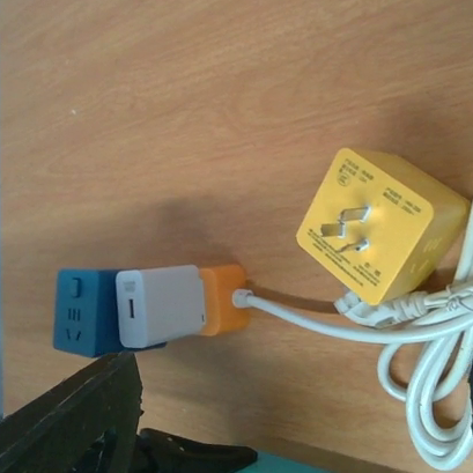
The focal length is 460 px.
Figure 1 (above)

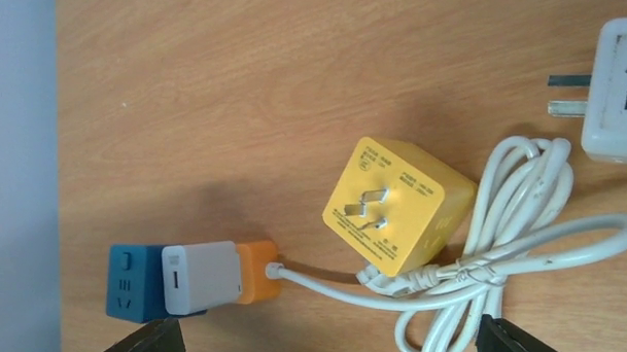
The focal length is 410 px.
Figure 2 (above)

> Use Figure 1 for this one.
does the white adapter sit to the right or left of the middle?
left
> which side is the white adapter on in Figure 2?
left
